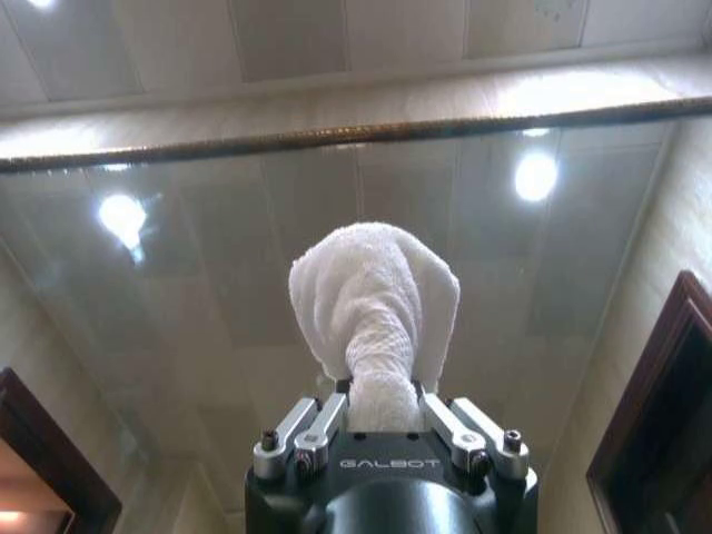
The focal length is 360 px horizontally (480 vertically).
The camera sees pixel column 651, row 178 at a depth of 1.02 metres.
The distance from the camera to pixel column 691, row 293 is 0.92 metres.
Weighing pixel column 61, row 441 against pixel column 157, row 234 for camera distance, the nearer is pixel column 157, row 234.
